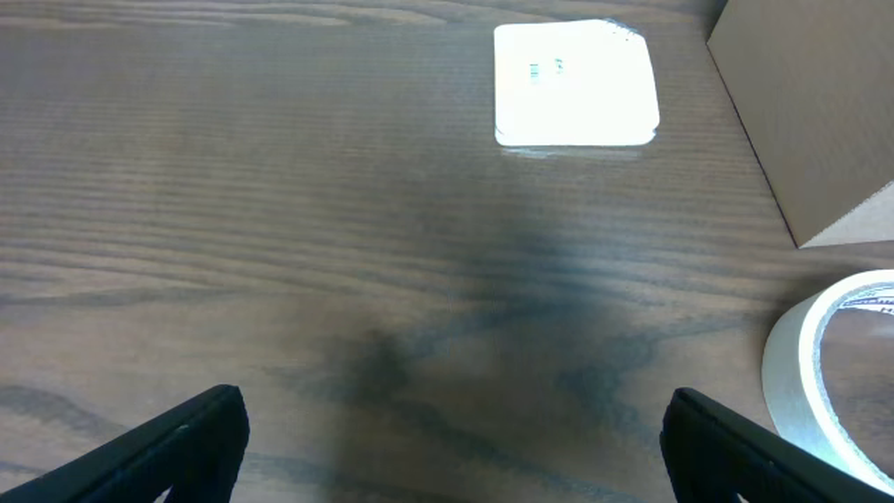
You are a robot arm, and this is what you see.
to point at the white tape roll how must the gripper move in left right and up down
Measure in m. Right by 0.124 m, down by 0.048 m.
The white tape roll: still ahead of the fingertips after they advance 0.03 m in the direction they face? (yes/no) Yes.
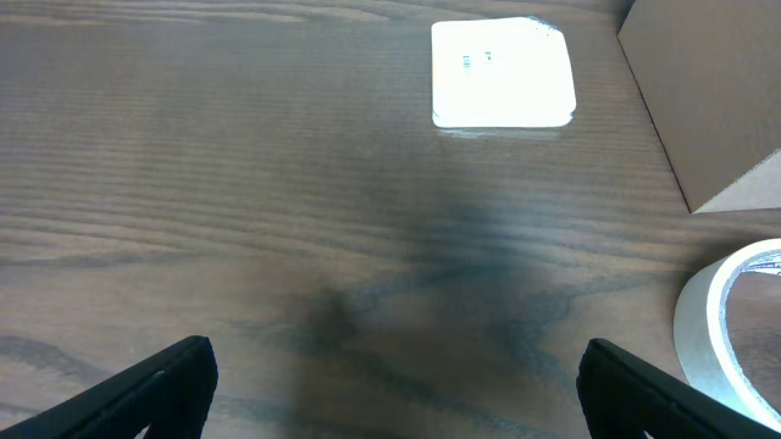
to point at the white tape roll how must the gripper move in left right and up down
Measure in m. Right by 0.124 m, down by 0.047 m.
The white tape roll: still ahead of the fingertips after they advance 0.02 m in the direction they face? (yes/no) Yes.
